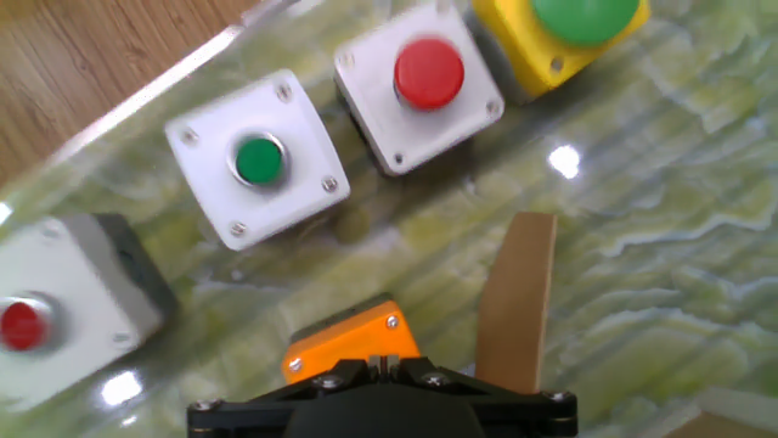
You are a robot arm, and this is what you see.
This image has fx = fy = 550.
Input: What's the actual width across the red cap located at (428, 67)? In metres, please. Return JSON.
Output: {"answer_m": 0.04}
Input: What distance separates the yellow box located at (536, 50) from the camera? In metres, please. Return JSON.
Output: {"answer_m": 0.32}
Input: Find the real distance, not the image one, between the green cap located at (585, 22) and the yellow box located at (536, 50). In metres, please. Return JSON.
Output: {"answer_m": 0.03}
